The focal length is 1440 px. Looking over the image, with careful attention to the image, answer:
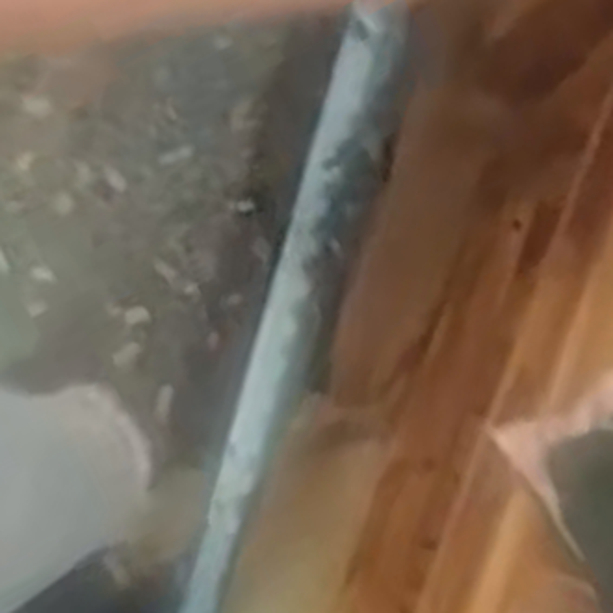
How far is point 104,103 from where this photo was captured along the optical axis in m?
1.448

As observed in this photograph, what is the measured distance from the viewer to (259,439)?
1069 millimetres

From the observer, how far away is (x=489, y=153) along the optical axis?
108.7cm

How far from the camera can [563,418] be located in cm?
66.8

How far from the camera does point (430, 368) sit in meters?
1.045

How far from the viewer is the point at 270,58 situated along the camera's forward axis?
1460 mm

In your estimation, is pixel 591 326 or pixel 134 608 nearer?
pixel 591 326

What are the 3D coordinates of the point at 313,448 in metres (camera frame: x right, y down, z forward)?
(0.005, 0.101, 1.020)

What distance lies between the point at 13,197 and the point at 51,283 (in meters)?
0.091

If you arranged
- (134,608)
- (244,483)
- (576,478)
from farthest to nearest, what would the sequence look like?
1. (134,608)
2. (244,483)
3. (576,478)

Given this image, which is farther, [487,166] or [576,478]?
[487,166]

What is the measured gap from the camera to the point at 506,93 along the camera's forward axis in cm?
109.2

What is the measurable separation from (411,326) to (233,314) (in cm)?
40.4

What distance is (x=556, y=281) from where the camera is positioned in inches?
28.94

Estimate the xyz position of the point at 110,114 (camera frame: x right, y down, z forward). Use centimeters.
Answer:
(-19.3, -19.1, 144.8)

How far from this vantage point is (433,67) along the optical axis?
3.651 feet

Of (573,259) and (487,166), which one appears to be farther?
(487,166)

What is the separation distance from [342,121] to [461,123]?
0.300 ft

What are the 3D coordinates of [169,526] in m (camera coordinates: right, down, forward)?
(-0.131, 0.212, 1.396)

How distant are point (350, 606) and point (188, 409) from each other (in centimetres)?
44.1

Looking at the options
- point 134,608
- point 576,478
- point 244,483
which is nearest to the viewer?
point 576,478

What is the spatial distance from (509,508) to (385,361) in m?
0.399

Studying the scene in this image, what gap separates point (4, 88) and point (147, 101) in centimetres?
13.8
